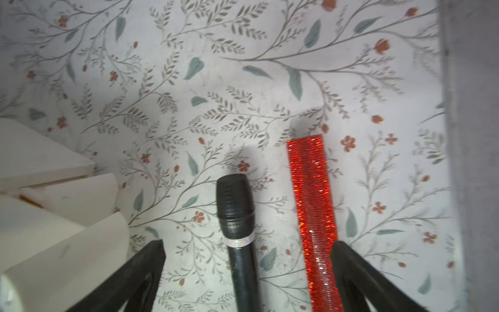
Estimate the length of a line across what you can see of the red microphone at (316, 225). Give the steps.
True size ≈ 3.7 cm
Opposite edges: (299, 228), (335, 222)
Size in the image = √((335 - 299)² + (228 - 222)²) = 36 px
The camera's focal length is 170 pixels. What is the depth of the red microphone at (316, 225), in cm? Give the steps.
Distance from the camera = focal length × true size / size in the image = 170 × 3.7 / 36 = 17.5 cm
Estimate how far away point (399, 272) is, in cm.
20.8
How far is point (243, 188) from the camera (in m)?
0.191
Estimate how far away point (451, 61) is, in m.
0.186
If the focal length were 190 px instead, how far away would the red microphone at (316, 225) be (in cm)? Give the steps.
Distance from the camera = focal length × true size / size in the image = 190 × 3.7 / 36 = 19.5 cm
